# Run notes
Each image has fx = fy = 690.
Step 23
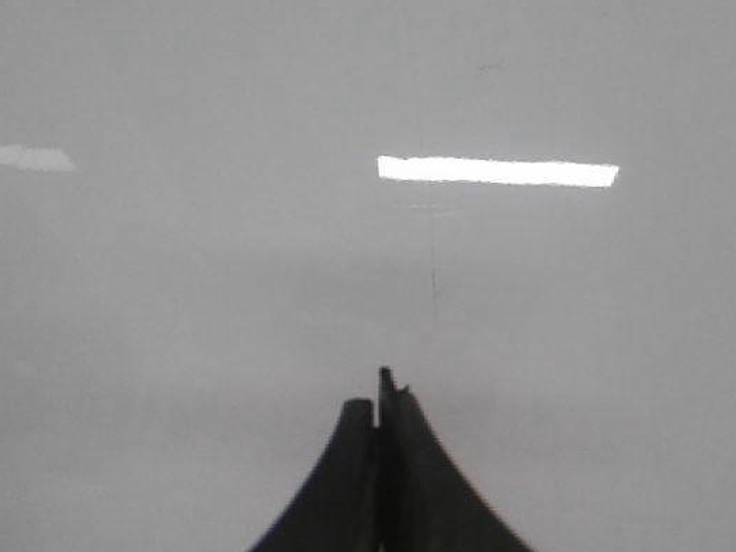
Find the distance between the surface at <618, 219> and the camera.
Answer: 11.8 inches.
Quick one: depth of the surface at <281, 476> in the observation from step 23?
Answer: 12.9 inches.
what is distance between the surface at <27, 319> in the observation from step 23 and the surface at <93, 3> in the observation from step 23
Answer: 5.9 inches.
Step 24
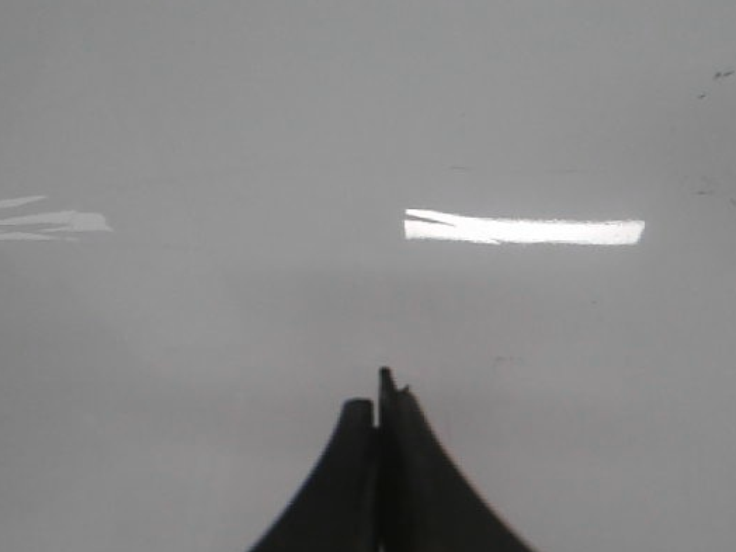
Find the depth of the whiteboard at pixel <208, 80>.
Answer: 14.6 inches.
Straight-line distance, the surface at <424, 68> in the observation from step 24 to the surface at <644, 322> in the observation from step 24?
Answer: 6.7 inches.
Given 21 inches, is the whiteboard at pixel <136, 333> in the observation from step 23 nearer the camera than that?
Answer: Yep.
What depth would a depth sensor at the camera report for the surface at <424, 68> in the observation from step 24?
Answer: 14.1 inches.
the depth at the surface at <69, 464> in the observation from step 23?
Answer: 13.3 inches.
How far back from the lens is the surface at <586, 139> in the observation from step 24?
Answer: 13.7 inches.
